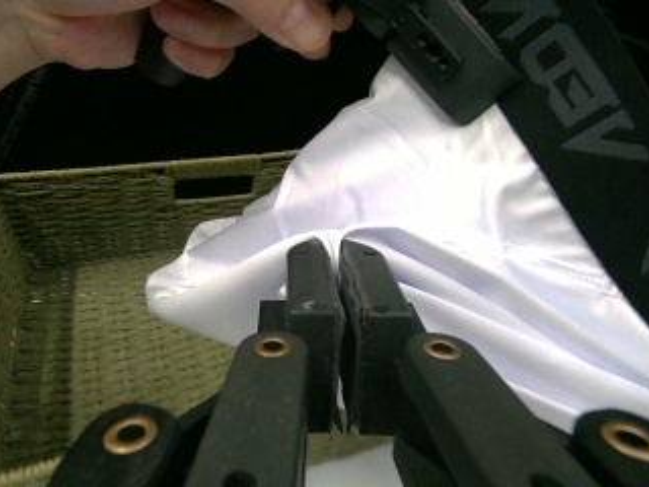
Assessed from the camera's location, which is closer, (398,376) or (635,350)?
(398,376)

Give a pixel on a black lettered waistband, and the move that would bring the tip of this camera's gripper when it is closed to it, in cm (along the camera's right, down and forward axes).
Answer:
[615, 143], offset (8.6, -3.6, 2.3)

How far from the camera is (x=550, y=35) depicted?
0.137 m

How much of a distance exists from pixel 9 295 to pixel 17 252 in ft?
0.148

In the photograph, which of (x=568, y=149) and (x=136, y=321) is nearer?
(x=568, y=149)

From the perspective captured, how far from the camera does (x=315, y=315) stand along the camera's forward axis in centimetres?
7.7

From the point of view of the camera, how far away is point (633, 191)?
0.446 feet

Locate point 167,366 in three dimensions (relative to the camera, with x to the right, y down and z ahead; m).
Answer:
(-0.135, 0.105, 0.368)

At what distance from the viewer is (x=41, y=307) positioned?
0.385m

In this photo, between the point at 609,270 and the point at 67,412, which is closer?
the point at 609,270

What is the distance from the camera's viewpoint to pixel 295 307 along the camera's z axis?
0.257 feet

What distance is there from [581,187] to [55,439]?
364 millimetres

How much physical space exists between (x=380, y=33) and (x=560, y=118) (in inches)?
2.44

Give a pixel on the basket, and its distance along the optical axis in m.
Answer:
(61,305), 0.391 m

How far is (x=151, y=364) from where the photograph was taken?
0.366 m

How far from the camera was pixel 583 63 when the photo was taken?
13.6cm

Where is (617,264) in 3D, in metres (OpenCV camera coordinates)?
(0.075, 0.006, 0.120)

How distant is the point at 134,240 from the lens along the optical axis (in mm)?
435

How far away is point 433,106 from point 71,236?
37.8 cm
